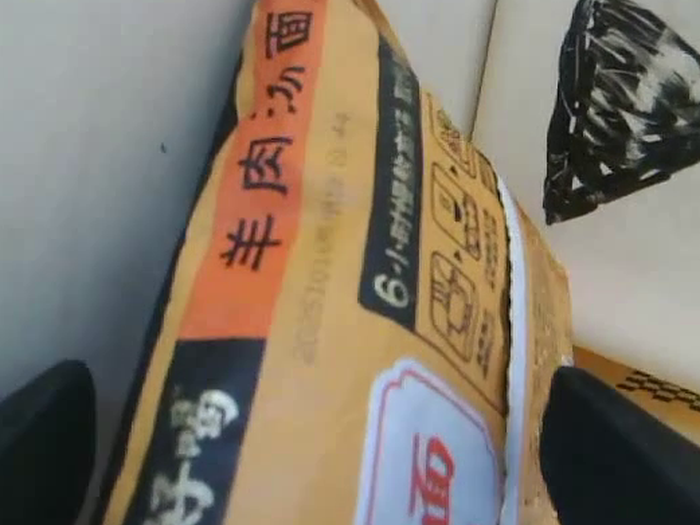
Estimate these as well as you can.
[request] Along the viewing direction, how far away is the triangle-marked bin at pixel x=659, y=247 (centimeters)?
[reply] 20.2 cm
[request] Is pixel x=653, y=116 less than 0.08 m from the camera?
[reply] nope
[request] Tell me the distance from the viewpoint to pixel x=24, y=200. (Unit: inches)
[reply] 4.4 in
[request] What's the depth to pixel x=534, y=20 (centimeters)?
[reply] 22.3 cm
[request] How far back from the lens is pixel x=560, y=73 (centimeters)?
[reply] 21.6 cm
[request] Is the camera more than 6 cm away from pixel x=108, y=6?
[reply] yep
